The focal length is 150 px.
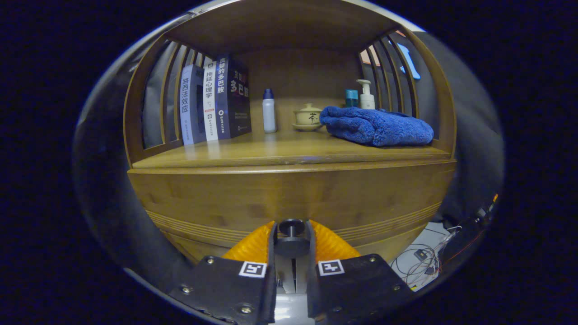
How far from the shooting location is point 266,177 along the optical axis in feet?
0.427

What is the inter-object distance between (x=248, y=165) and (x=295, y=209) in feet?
0.225

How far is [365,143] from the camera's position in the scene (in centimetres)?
17.7

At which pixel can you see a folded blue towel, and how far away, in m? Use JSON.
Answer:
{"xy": [377, 126], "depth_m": 0.149}

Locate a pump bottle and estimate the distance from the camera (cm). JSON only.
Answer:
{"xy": [365, 95], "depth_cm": 33.6}

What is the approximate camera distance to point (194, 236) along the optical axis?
0.161 m

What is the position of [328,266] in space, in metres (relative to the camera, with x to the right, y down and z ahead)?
(0.020, 0.063, 0.063)

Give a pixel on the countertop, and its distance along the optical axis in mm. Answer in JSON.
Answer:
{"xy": [252, 151], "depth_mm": 170}

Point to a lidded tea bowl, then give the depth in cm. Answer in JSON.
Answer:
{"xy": [308, 117], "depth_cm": 33.8}

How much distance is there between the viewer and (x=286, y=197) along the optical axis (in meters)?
0.136

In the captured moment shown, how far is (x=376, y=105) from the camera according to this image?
13.92 inches

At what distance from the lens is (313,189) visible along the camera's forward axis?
0.134 meters

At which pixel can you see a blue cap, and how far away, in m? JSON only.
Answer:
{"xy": [268, 94], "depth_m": 0.333}

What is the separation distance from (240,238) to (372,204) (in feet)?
0.535

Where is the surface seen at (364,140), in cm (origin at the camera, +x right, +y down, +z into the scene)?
(9.3, -4.2, 17.1)

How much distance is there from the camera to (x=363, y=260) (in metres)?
0.062

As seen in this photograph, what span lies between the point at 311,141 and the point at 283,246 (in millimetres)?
165

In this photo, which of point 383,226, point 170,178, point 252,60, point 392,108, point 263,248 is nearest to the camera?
point 263,248

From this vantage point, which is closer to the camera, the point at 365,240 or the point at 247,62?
the point at 365,240

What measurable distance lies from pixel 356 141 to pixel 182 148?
320mm

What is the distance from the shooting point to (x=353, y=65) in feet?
1.210

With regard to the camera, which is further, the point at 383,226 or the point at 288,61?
the point at 288,61
